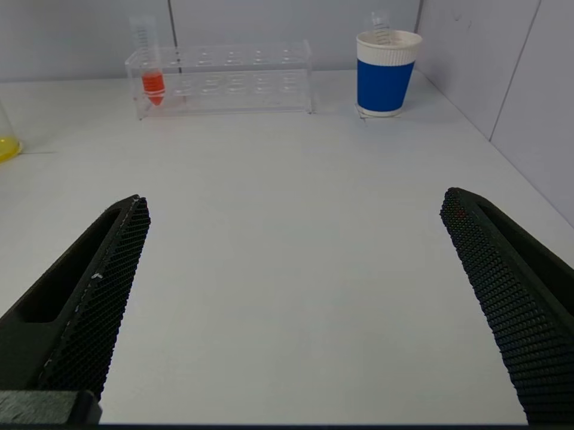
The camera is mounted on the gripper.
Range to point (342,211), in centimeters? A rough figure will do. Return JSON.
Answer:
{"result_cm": 36}
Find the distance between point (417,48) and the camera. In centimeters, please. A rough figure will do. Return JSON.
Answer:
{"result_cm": 47}
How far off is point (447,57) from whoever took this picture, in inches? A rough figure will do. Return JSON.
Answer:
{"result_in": 22}
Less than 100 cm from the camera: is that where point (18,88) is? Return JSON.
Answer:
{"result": true}
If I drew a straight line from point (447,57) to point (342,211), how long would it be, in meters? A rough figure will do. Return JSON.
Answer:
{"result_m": 0.34}
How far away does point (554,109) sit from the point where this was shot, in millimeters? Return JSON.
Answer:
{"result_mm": 360}
